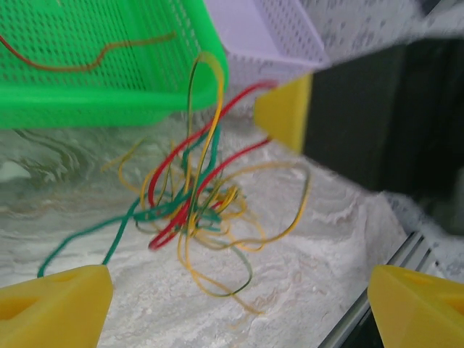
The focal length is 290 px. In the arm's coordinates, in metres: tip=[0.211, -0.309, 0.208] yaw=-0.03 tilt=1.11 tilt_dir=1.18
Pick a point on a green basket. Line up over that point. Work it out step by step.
Green basket: pixel (139, 83)
Spot straight below the gripper: (102, 319)
Gap right in the image ≈ -0.020 m (as if seen from straight overhead; perspective puts the point's pixel right of the landing spot)
Gap up in the image ≈ 0.249 m
Image right, in the arm's axes = (cos(yaw), sin(yaw)) = (cos(-0.03), sin(-0.03)) = (1.000, -0.030)
Image up, in the arm's axes = (-sin(yaw), cos(yaw)) = (0.030, 1.000)
Move = gap right × image right + gap up × image up = -0.020 × (1.000, -0.030) + 0.249 × (0.030, 1.000) = (-0.013, 0.250) m
Goal = tip + move = (0.211, -0.309) + (-0.013, 0.250) = (0.198, -0.059) m
Distance to move = √((-0.013)² + 0.250²) = 0.250 m
Already lined up (within 0.02 m)? 0.250 ≥ 0.02, so no
